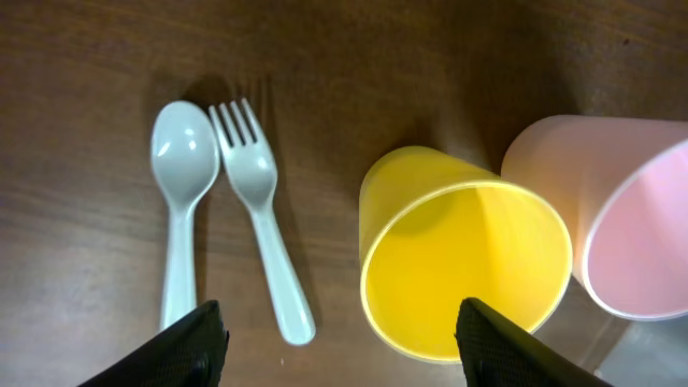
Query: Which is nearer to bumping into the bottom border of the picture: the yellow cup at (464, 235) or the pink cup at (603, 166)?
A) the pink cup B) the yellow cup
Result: B
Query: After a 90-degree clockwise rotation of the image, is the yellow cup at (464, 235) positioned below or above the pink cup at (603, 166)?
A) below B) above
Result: B
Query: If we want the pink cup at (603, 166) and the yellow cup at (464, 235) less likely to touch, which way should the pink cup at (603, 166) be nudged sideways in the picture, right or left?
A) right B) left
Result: A
